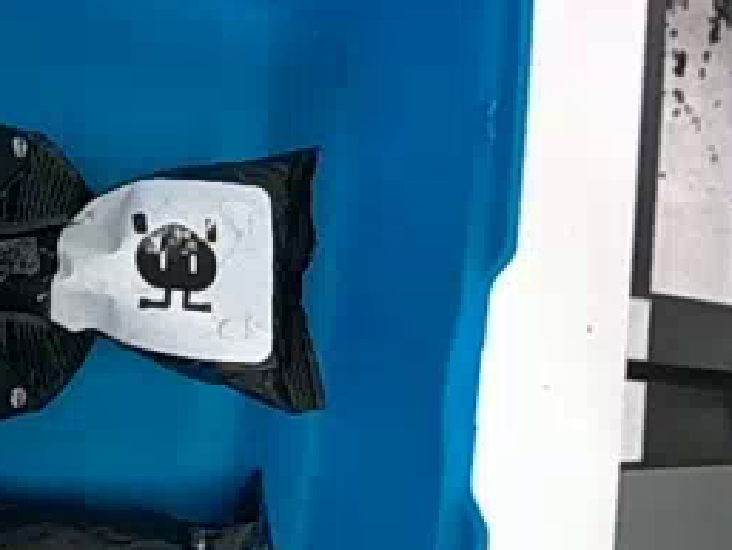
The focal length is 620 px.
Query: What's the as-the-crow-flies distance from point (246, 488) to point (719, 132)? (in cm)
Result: About 200.3cm apart.
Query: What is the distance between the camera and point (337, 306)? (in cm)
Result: It's 25.0cm away.
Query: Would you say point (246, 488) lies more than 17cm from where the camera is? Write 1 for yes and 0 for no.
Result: 1
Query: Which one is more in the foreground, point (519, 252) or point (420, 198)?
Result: Point (420, 198) is the nearer one.
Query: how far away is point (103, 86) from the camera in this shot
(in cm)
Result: Depth: 20.4cm.
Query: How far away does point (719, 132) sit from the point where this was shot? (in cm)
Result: The depth is 187.6cm.
